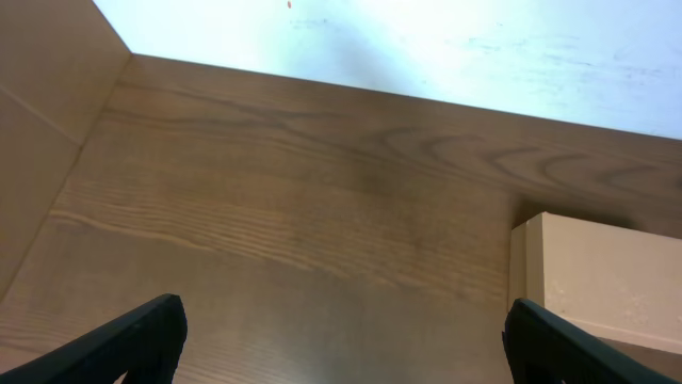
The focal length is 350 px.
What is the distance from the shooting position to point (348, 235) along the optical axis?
0.568 m

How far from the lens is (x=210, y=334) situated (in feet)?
1.685

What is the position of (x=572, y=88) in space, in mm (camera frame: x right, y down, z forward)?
(381, -173, 566)

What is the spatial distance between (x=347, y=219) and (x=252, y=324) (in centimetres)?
22.0

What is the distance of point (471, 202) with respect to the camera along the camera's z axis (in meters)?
0.587

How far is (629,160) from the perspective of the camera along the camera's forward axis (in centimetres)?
61.4

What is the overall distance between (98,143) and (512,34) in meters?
0.724

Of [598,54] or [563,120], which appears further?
[563,120]

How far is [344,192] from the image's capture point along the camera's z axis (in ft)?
1.955

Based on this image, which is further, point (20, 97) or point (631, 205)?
point (631, 205)

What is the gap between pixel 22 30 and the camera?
0.493 meters

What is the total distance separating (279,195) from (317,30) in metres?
0.280

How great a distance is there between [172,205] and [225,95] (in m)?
0.235

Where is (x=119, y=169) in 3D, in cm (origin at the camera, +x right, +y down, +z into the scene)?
(-39.9, -4.2, 61.5)

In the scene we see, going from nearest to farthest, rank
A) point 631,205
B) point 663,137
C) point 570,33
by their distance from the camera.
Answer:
point 570,33
point 631,205
point 663,137

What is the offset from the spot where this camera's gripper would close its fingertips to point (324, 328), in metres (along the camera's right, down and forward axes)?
(-0.026, 0.168, 0.421)

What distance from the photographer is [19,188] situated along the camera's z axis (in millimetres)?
532

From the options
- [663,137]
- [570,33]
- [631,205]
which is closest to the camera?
[570,33]

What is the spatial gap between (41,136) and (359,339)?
1.960 feet

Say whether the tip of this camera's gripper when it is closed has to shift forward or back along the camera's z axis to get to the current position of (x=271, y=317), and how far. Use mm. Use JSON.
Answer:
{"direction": "forward", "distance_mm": 427}

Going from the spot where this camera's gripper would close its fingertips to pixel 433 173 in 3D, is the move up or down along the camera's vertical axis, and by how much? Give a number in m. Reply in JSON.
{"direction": "up", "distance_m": 0.068}

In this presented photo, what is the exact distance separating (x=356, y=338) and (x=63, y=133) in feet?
1.959

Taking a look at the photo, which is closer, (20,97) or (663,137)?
(20,97)

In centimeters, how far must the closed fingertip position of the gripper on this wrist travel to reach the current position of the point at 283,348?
46.2

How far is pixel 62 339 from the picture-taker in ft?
1.679

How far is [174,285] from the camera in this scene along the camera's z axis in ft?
1.772

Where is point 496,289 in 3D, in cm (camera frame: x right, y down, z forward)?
(23.8, 15.0, 53.4)
